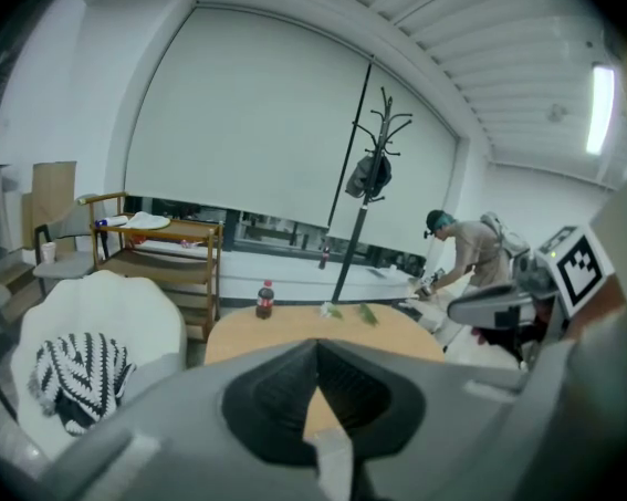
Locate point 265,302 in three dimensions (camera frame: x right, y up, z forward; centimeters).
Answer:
(-16.5, -18.1, 55.2)

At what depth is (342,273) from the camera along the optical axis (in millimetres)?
1052

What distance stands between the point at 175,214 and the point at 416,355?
195.2 centimetres

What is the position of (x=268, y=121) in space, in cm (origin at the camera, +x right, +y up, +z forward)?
(-31.4, 91.8, 99.5)

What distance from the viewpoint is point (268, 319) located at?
584mm

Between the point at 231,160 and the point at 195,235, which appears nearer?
the point at 195,235

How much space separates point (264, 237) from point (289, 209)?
16.74 inches

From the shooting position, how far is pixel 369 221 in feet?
5.14

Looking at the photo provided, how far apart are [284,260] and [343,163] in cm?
95.3

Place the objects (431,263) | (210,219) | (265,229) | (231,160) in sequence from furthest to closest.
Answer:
(431,263) > (265,229) > (210,219) > (231,160)

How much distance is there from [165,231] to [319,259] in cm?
125.8

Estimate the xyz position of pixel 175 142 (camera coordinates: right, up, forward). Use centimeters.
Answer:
(-92.1, 74.3, 81.7)

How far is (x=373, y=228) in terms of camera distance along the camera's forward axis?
1.61 metres

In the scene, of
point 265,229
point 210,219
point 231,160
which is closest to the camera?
point 231,160

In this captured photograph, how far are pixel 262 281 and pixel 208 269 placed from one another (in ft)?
1.70

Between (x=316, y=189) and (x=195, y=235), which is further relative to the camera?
(x=316, y=189)

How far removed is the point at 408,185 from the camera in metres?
1.60

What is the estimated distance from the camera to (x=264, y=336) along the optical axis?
19.58 inches

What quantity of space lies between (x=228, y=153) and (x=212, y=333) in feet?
3.64

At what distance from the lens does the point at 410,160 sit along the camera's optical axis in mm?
1509

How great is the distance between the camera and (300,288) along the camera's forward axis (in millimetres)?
1314

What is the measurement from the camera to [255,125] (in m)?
0.98

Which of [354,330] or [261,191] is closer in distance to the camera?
[354,330]
